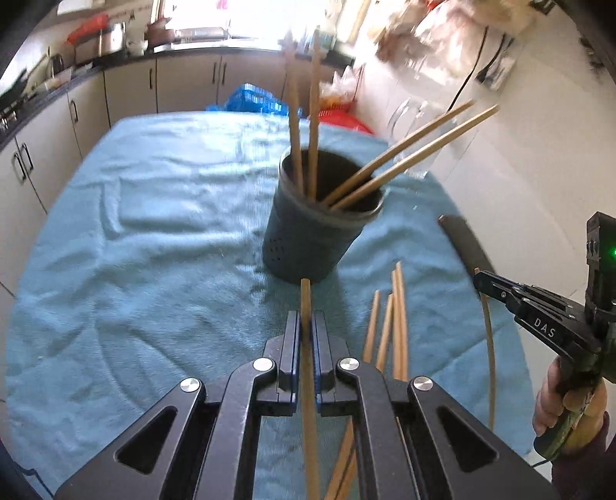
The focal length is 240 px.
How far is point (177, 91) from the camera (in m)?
0.924
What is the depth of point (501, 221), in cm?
41.3
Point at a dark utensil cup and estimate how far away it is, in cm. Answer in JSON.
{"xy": [307, 238], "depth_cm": 16.9}
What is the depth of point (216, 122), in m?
0.372
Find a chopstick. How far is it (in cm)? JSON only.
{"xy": [370, 186], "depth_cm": 17.5}
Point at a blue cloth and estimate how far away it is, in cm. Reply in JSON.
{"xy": [146, 285], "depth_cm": 17.8}
